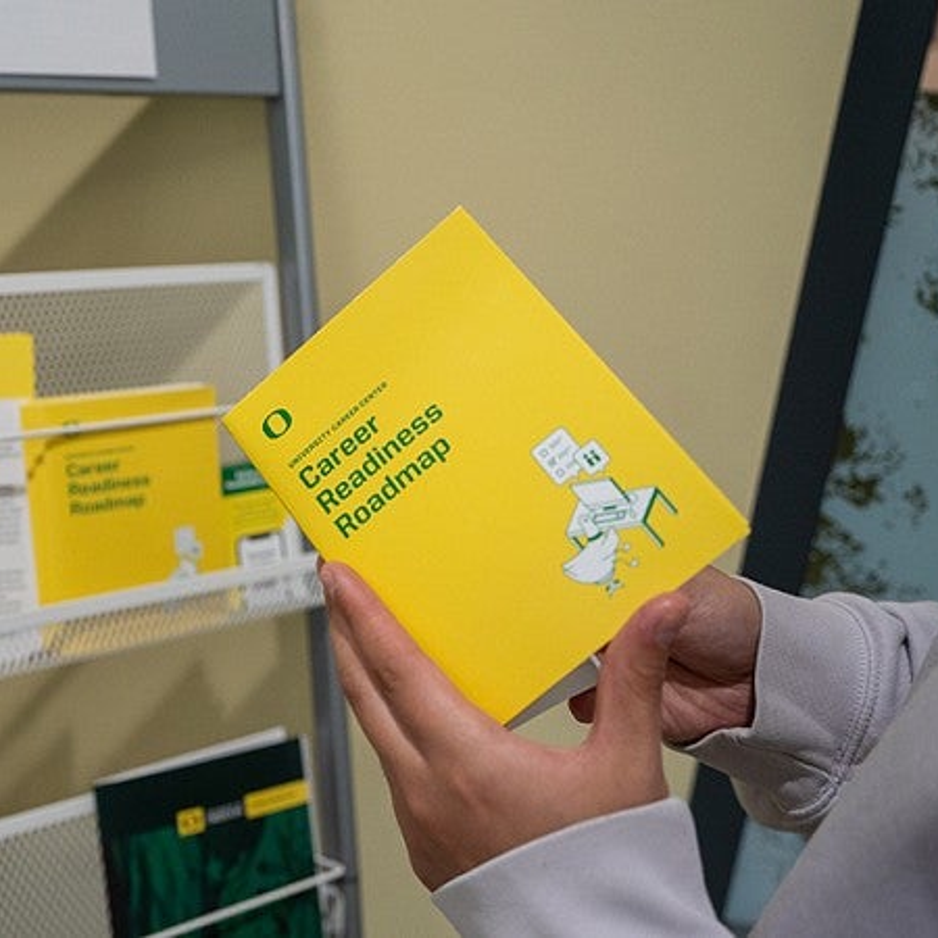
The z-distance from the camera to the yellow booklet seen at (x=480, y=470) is 79 cm.
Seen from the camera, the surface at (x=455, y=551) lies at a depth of 78 cm.
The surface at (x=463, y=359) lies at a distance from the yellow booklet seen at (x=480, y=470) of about 4 cm.
